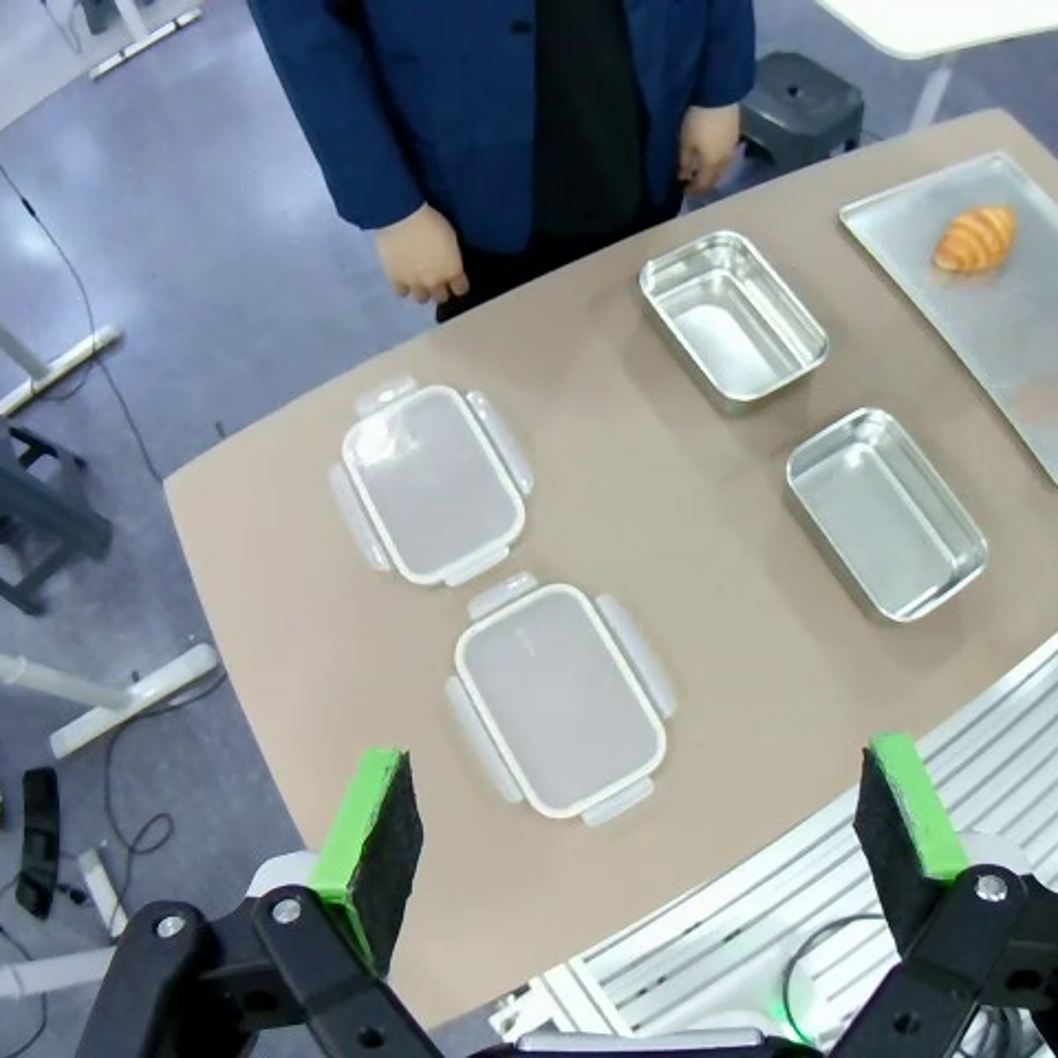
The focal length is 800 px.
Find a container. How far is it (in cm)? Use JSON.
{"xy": [743, 336], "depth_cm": 80.5}
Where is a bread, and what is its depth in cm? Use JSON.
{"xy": [979, 236], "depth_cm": 81.7}
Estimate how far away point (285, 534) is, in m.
0.720
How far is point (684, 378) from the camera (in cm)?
78.7
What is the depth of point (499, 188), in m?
0.788
